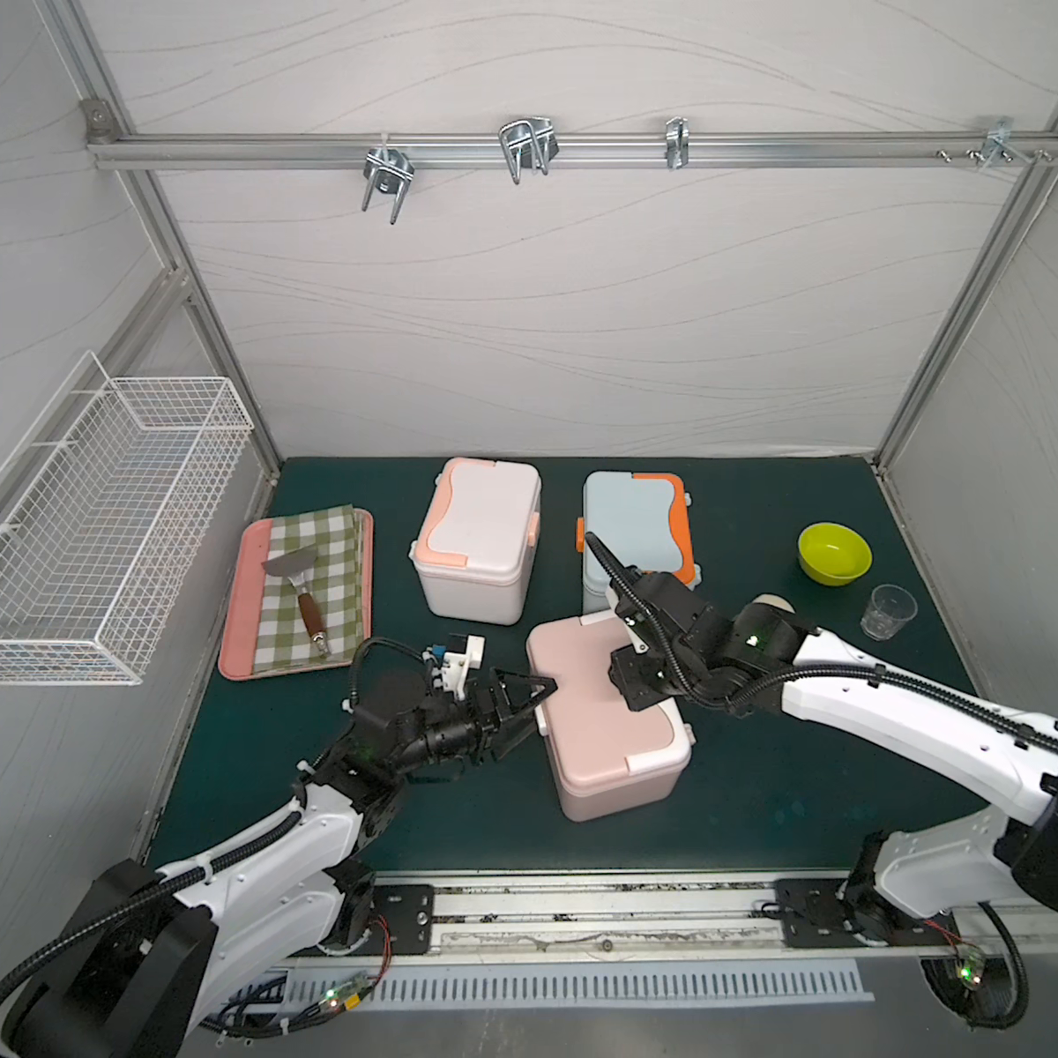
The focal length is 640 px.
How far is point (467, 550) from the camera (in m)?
0.922
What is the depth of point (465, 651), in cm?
78.3
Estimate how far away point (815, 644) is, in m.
0.527
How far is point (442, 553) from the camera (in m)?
0.927
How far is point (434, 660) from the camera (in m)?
0.776
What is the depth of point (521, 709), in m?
0.702
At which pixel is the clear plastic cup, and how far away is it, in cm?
(890, 606), 99.7 cm
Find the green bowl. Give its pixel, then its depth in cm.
(831, 554), 108.3 cm
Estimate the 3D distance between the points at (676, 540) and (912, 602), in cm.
37.1
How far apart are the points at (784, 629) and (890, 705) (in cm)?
9.6
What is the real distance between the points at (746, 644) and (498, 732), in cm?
29.9
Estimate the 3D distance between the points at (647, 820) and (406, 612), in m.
0.470
